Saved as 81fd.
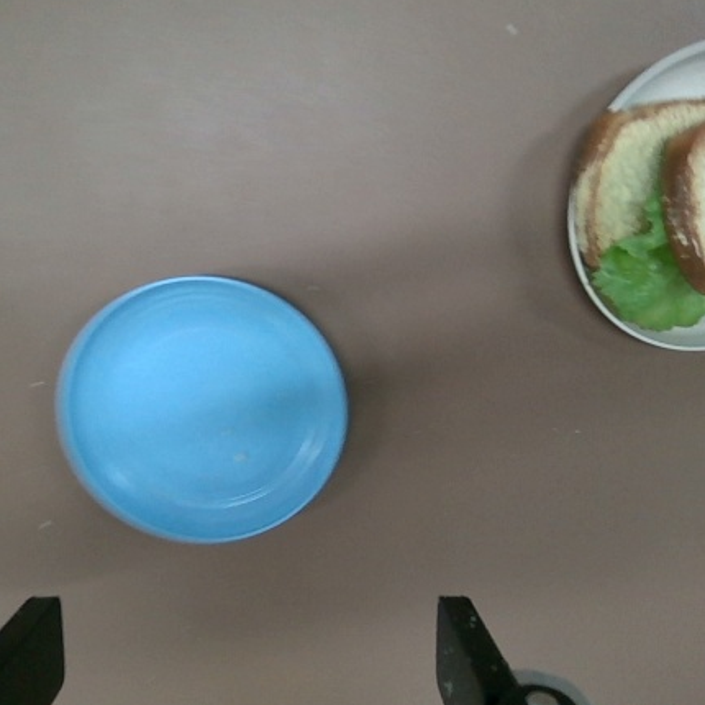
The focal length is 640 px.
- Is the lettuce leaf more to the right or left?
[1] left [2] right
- 2
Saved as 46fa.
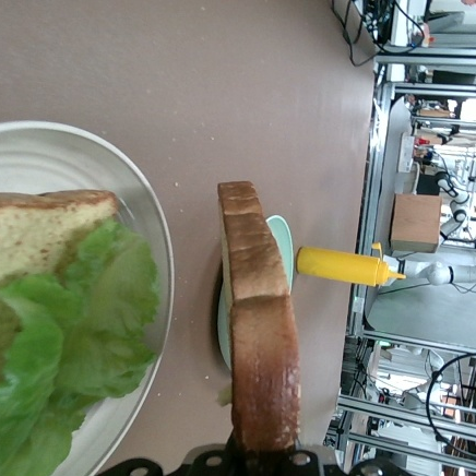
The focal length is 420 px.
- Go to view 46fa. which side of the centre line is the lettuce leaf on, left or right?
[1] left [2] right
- 1
